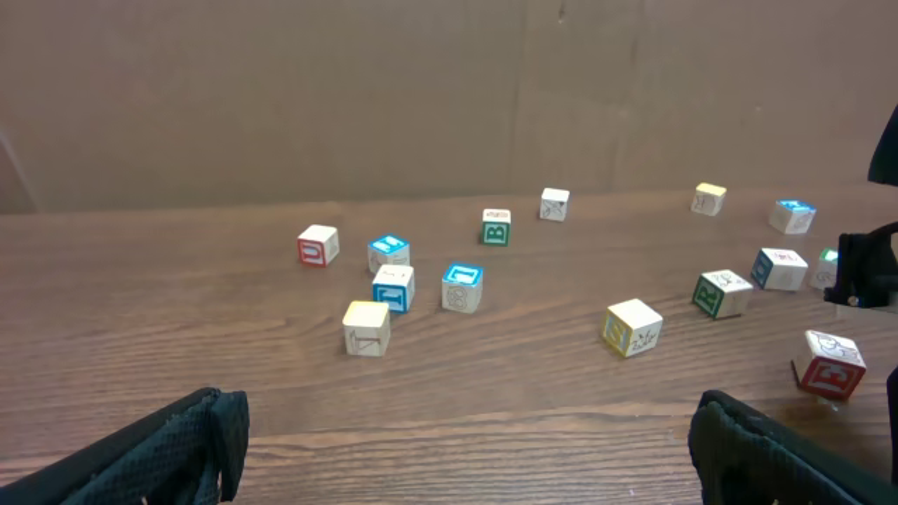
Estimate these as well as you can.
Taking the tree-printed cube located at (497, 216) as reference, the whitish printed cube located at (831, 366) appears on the right side in the photo.
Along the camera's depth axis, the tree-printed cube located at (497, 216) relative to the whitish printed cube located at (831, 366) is farther.
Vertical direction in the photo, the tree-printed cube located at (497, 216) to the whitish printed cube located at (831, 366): down.
